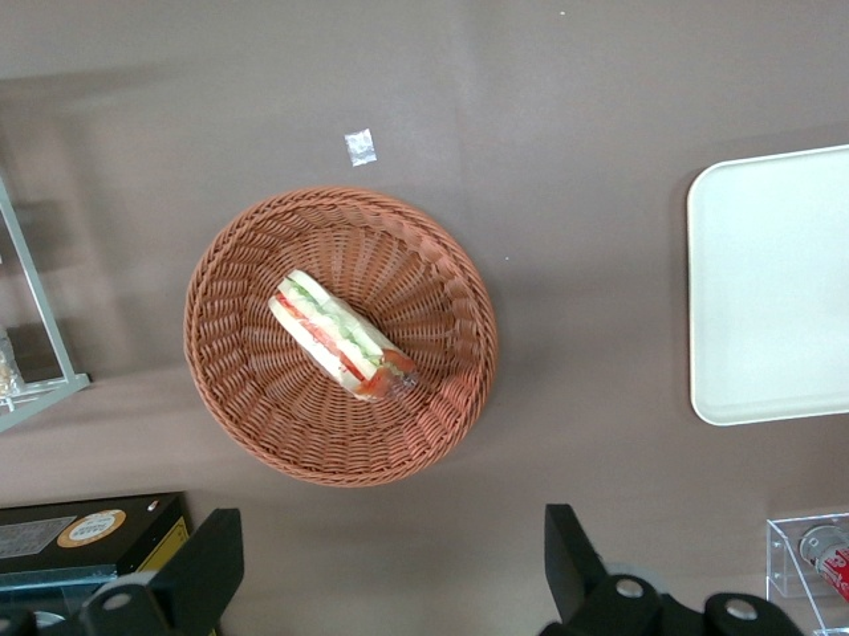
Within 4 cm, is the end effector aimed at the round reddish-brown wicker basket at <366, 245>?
no
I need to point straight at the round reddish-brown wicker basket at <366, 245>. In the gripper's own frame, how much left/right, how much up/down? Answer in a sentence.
In gripper coordinates, pointing the fingers straight at the round reddish-brown wicker basket at <366, 245> calls for a shift of 4.6 cm to the left and 7.3 cm up.
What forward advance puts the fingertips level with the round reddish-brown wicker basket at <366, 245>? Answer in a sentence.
To be level with the round reddish-brown wicker basket at <366, 245>, the gripper must still advance 35.3 cm.
